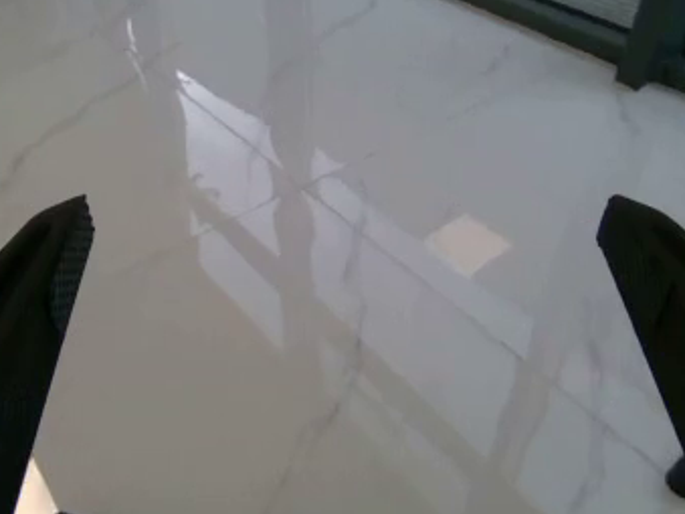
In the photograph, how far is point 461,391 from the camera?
928mm

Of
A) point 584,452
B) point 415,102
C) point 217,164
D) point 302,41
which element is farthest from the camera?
point 302,41

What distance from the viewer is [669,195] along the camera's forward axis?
4.177 ft

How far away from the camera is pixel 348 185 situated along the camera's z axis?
1.253 m

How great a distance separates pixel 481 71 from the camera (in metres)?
1.598

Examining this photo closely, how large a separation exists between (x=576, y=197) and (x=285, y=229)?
54.7 cm

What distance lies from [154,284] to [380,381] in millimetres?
392

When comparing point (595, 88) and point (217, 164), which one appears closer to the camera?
point (217, 164)

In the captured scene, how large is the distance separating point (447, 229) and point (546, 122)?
17.31 inches

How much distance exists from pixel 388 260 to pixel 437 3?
1.093 meters

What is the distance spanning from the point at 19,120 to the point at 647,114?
1377mm

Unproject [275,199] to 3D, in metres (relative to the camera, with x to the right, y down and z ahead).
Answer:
(-0.129, -0.105, 1.213)

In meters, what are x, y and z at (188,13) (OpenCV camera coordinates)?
(-0.439, -0.687, 1.807)

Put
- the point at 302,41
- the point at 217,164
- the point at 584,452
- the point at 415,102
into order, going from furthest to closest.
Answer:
the point at 302,41 > the point at 415,102 > the point at 217,164 > the point at 584,452

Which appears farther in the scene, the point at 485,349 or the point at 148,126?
the point at 148,126

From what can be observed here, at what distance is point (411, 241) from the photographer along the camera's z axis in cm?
114.6

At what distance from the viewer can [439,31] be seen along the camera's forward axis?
68.93 inches

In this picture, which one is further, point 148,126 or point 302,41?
point 302,41

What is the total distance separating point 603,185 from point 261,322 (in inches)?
28.14

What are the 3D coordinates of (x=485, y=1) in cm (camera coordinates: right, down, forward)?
(39.2, -71.0, 184.2)

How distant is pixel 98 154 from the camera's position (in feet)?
4.232

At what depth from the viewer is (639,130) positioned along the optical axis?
56.44 inches

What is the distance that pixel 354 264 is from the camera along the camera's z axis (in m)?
1.097
